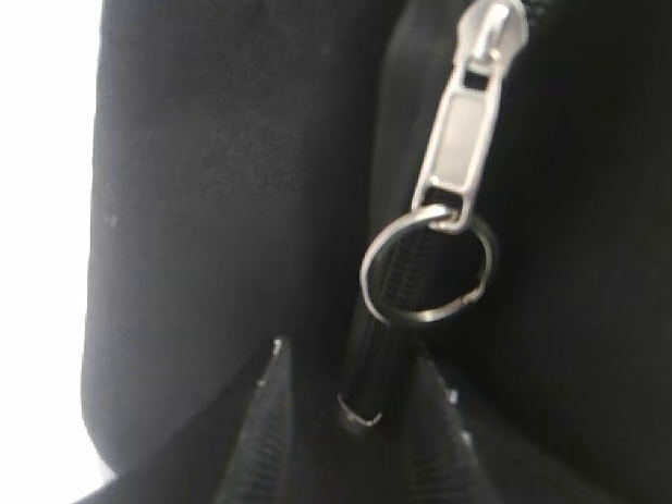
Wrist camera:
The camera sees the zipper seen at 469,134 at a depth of 84 millimetres.
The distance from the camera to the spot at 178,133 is 109 millimetres.
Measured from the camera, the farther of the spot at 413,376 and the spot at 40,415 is the spot at 40,415.
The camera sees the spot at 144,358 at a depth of 130 millimetres.
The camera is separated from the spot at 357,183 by 108 millimetres.
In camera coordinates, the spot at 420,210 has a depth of 89 millimetres.
